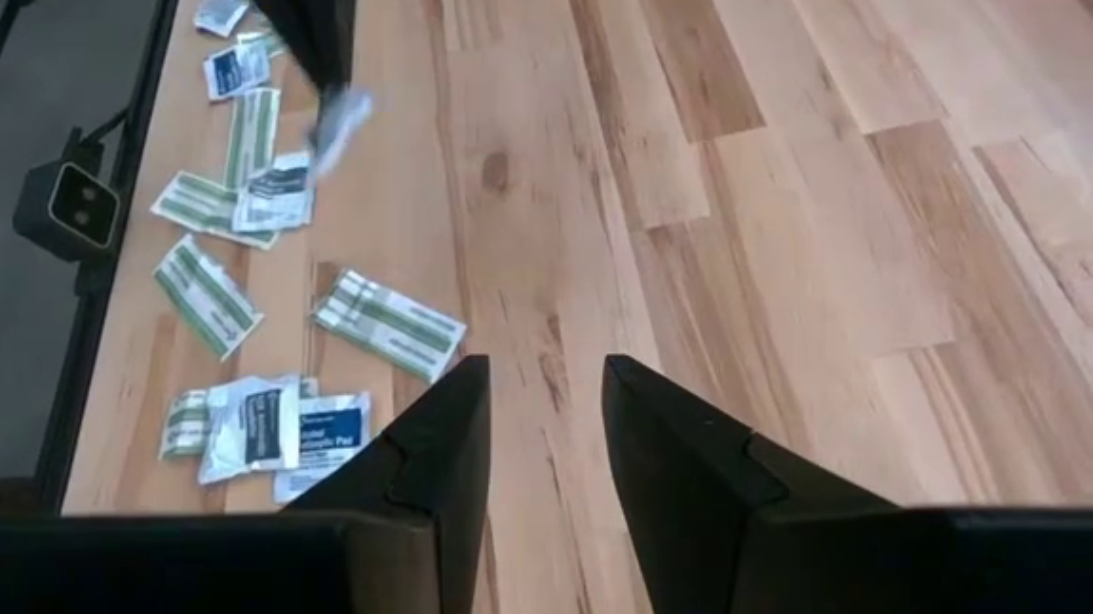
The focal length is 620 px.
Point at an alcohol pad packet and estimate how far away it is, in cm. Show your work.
Pixel: (249, 403)
Edge pixels: (249, 377), (249, 470)
Apparent size = 470 - 377 = 93 px
Actual size ~ 4.8 cm
Depth = focal length * actual size / apparent size = 620 * 4.8 / 93 = 32.0 cm
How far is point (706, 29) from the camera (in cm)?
38.0
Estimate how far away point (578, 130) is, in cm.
36.4
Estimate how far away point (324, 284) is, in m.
0.348
